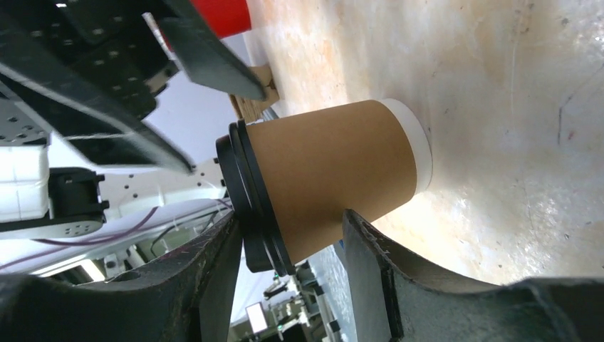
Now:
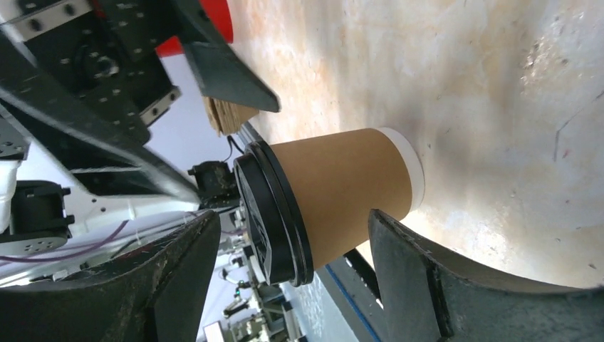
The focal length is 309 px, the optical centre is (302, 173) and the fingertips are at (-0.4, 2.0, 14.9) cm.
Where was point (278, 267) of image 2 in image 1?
[257, 262]
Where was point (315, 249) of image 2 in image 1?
[293, 241]
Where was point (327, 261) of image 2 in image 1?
[311, 253]
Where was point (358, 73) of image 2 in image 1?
[358, 53]
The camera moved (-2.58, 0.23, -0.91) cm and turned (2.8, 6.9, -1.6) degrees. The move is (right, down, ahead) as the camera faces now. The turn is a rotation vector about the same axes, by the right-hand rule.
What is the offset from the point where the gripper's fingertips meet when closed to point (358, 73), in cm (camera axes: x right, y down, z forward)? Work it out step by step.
Same point in image 1: (358, 53)
Lens distortion: small
Without the rotation = (358, 53) rotated by (-2.8, -6.9, 1.6) degrees = (323, 73)
Parallax in x = 323 - 358 = -35 px
Pixels from centre = 323 - 302 = 21 px
Depth = (focal length × move right - pixels from centre × move ahead) / parallax = (309 × (-2.58) - 21 × (-0.91)) / (-35) = (-797.22 - (-19.11)) / (-35) = -778.11 / (-35) = 22.2 cm
Right of the camera = (x - centre x) × depth / focal length = (358 - 302) × 22.2 / 309 = 4.0 cm
Down from the camera = (y - centre y) × depth / focal length = (73 - 173) × 22.2 / 309 = -7.2 cm
From the fingertips = (right, down, depth) - fingertips = (4.0, -7.2, 22.2) - (-0.4, 2.0, 14.9) = (4.4, -9.2, 7.3) cm
Is that point where the fingertips would close? no
